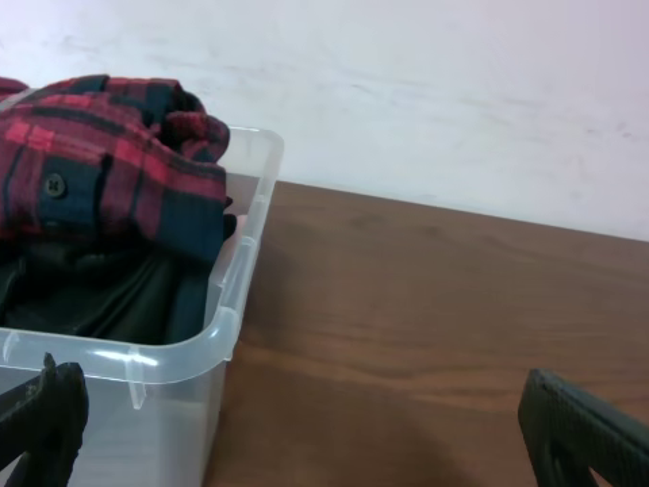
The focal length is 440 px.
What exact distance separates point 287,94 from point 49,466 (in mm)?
524

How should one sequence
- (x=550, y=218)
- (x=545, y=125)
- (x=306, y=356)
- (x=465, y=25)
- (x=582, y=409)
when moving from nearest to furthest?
(x=582, y=409)
(x=306, y=356)
(x=465, y=25)
(x=545, y=125)
(x=550, y=218)

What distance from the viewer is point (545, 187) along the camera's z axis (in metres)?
0.60

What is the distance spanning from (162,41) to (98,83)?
293 mm

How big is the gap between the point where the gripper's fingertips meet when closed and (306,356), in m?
0.25

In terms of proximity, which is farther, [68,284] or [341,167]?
[341,167]

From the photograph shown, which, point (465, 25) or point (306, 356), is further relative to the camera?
point (465, 25)

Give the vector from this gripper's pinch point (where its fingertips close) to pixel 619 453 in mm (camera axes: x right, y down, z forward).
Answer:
(50, -3, -27)

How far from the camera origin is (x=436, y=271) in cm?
47.4

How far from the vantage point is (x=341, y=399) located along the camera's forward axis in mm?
309

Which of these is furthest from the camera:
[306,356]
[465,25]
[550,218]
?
[550,218]

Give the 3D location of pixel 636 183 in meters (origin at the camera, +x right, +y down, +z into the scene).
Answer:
(0.405, -0.078, 0.586)

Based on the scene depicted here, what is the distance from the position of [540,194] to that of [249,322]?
1.467ft

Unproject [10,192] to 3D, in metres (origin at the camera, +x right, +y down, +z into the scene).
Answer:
(-0.140, -0.023, 0.187)

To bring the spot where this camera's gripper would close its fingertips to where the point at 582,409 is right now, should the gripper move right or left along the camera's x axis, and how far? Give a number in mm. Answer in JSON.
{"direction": "right", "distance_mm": 49}

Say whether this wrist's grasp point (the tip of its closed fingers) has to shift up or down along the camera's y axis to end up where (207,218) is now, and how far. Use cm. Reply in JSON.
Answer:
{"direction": "up", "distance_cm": 4.8}

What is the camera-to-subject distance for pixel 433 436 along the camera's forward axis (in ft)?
0.96

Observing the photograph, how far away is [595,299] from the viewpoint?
46.9 cm

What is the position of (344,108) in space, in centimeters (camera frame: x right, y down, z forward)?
(2.4, -17.1, 55.8)

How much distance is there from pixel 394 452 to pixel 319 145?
16.15 inches

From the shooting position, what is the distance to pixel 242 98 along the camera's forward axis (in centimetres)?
56.0

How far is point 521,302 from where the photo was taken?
44.6 centimetres

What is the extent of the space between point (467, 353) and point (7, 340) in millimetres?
326

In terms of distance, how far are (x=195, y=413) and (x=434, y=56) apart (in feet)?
1.59

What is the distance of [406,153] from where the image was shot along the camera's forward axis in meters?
0.59

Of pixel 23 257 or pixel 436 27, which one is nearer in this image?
pixel 23 257

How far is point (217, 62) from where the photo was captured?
1.771 feet
